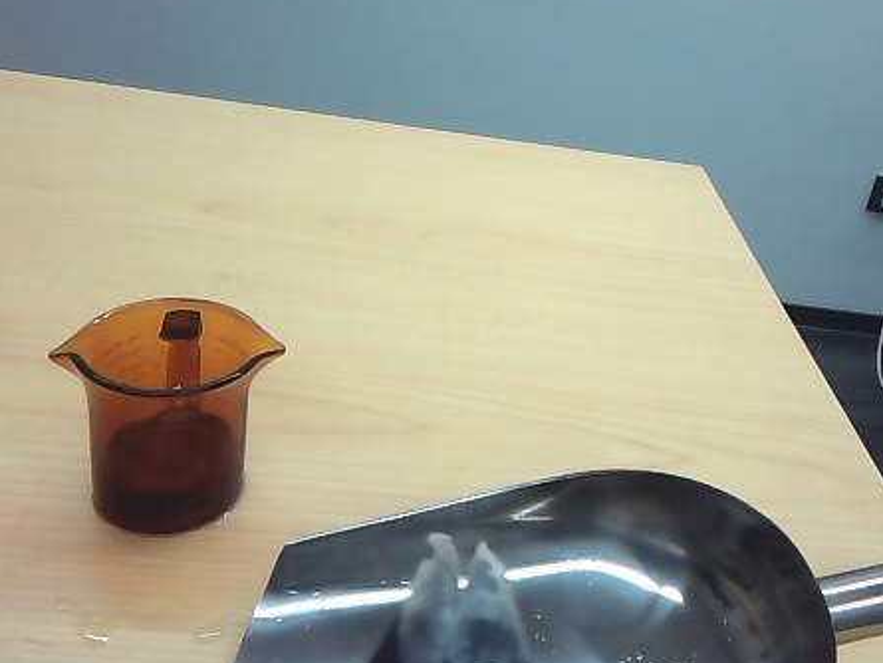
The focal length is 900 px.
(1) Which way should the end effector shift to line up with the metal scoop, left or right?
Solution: Right.
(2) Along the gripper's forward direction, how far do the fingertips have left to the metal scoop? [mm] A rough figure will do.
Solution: Approximately 120 millimeters.
